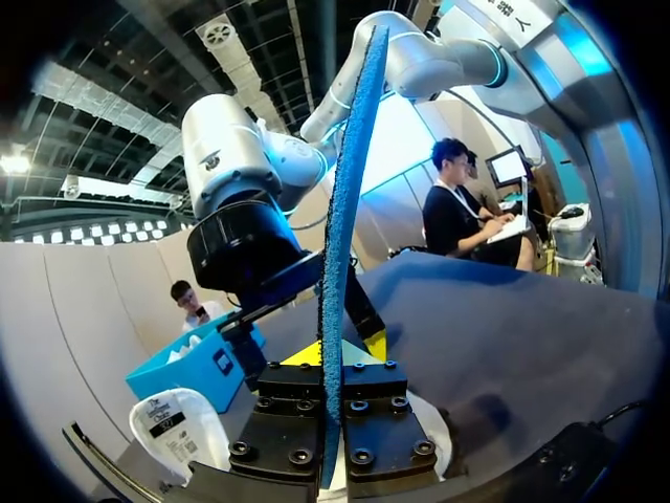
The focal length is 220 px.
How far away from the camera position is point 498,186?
1892 mm

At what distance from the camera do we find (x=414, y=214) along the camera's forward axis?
1.939 meters

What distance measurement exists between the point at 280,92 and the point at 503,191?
5.165 meters

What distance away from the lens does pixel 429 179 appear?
160.8 centimetres

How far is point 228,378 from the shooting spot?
1.311ft

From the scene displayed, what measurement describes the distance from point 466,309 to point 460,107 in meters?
2.845

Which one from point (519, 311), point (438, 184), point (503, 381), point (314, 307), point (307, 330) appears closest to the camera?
point (503, 381)

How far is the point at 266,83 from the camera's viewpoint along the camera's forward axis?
12.403 ft

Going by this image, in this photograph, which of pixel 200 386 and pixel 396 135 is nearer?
pixel 200 386

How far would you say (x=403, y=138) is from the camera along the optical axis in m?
1.567

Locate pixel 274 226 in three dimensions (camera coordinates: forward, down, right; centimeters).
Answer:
(13.0, -1.8, -3.5)

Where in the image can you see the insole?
(342, 253)

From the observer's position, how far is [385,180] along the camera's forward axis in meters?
1.801

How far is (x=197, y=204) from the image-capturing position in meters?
0.165

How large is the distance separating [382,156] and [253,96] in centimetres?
440.1

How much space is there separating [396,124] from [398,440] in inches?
76.94

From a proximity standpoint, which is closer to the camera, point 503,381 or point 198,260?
point 198,260

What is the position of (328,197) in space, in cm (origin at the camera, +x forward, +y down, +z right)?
(231.8, -62.9, -5.6)
